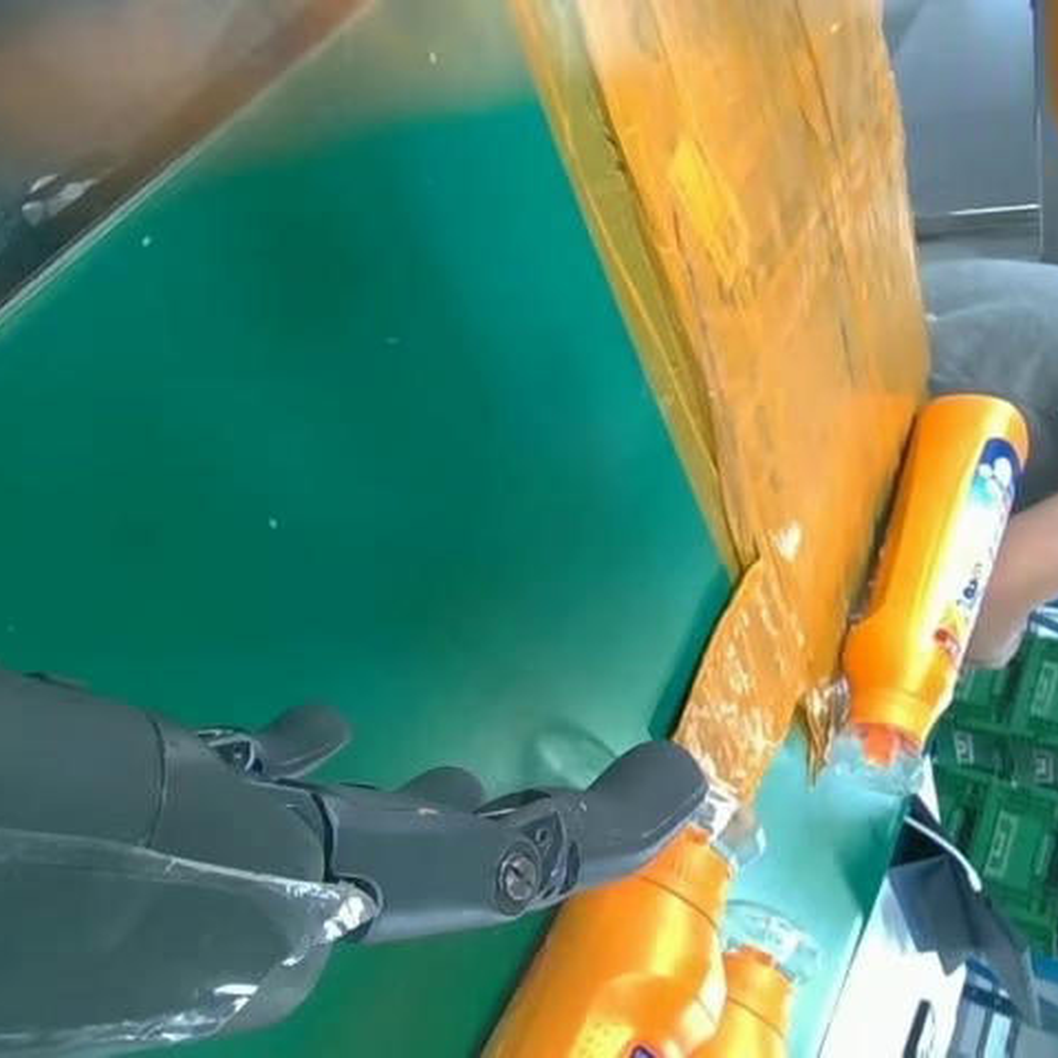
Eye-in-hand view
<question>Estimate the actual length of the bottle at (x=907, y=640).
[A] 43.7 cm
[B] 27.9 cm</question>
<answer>B</answer>
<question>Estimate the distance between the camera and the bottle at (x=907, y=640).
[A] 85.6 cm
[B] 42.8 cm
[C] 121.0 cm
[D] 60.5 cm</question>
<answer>D</answer>
